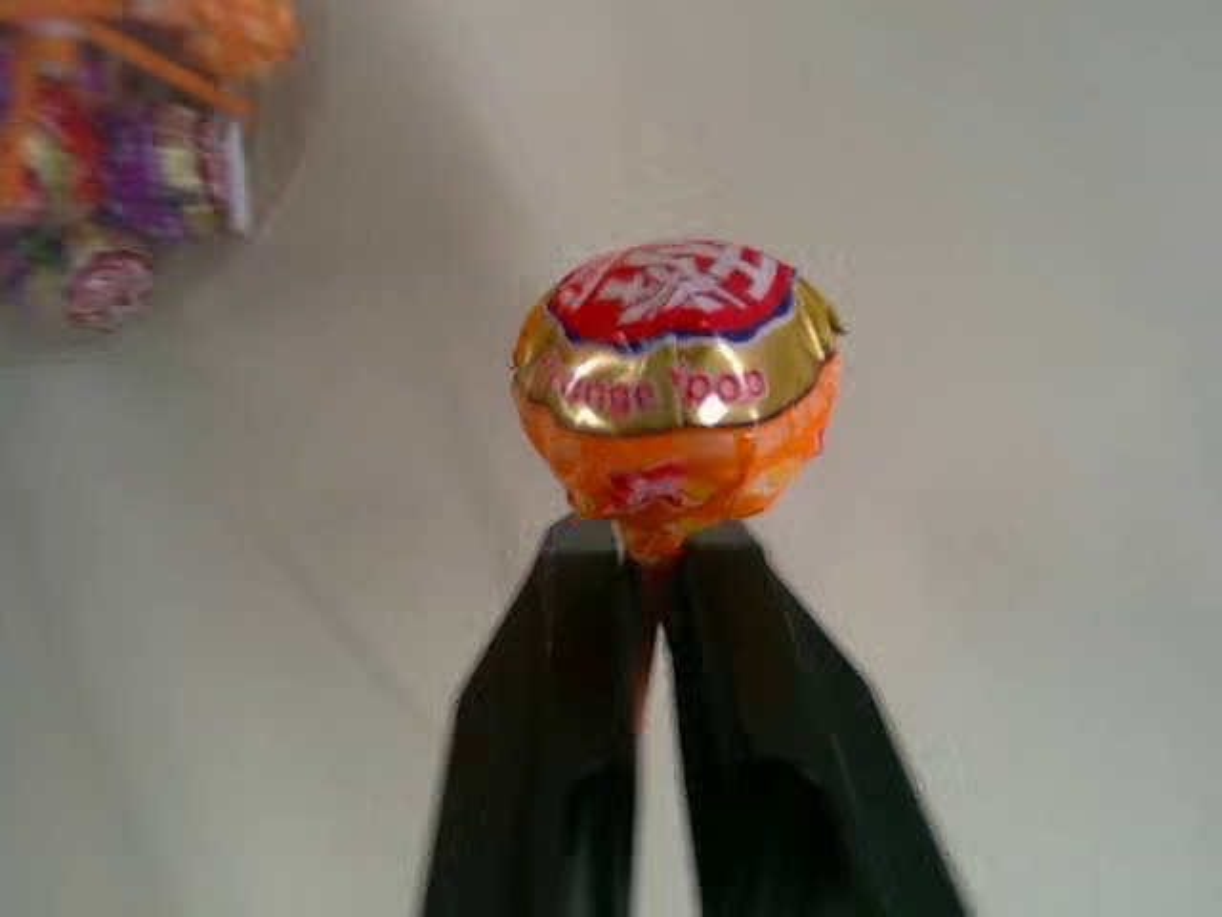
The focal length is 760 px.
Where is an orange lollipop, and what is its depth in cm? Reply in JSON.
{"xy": [676, 367], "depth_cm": 7.3}
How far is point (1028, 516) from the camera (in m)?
0.14
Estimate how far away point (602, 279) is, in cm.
7.9
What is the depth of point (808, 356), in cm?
7.8
